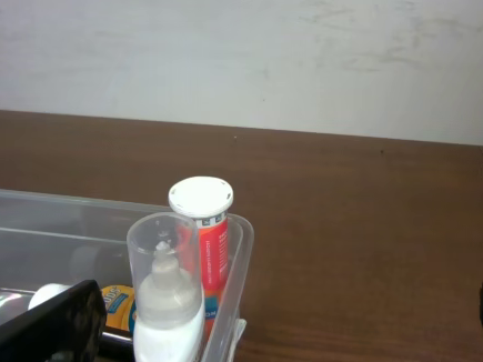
Compared with the jaws, the white bottle at (163, 248) is off to the left.
Compared with the jaws, the container at (16, 241) is off to the left.
Counting only the direction the gripper points, the white bottle at (163, 248) is ahead of the jaw tips by 5 cm.
Moving straight along its axis, the tool tip reaches the level of the container at (16, 241) after 15 cm.
